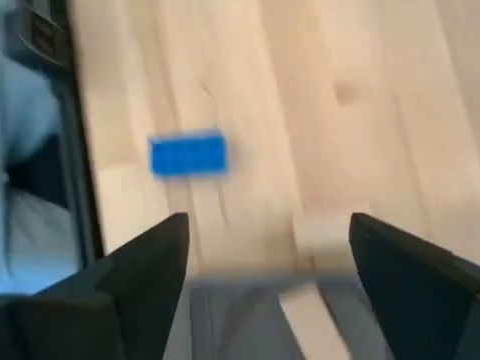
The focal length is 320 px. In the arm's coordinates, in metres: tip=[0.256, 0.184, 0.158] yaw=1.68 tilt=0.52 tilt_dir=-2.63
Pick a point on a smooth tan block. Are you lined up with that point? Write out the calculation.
Smooth tan block: at (313, 326)
Where the gripper would land: (297, 222)
Offset right in the image ≈ 0.013 m
Offset up in the image ≈ -0.087 m
Image right, in the arm's axes = (cos(yaw), sin(yaw)) = (cos(1.68), sin(1.68)) = (-0.109, 0.994)
Image up, in the arm's axes = (-sin(yaw), cos(yaw)) = (-0.994, -0.109)
Move = offset right × image right + offset up × image up = 0.013 × (-0.109, 0.994) + (-0.087) × (-0.994, -0.109) = (0.085, 0.022) m
Target = tip + move = (0.256, 0.184) + (0.085, 0.022) = (0.341, 0.206) m
Distance to move = √(0.085² + 0.022²) = 0.088 m
Lined up (within 0.02 m)? 0.088 ≥ 0.02, so no
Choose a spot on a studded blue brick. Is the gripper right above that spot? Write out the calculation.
Studded blue brick: at (188, 154)
Where the gripper would land: (297, 222)
Offset right in the image ≈ -0.089 m
Offset up in the image ≈ 0.057 m
Image right, in the arm's axes = (cos(yaw), sin(yaw)) = (cos(1.68), sin(1.68)) = (-0.109, 0.994)
Image up, in the arm's axes = (-sin(yaw), cos(yaw)) = (-0.994, -0.109)
Move = offset right × image right + offset up × image up = -0.089 × (-0.109, 0.994) + 0.057 × (-0.994, -0.109) = (-0.047, -0.095) m
Target = tip + move = (0.256, 0.184) + (-0.047, -0.095) = (0.209, 0.089) m
Distance to move = √((-0.047)² + (-0.095)²) = 0.106 m
Lined up (within 0.02 m)? 0.106 ≥ 0.02, so no
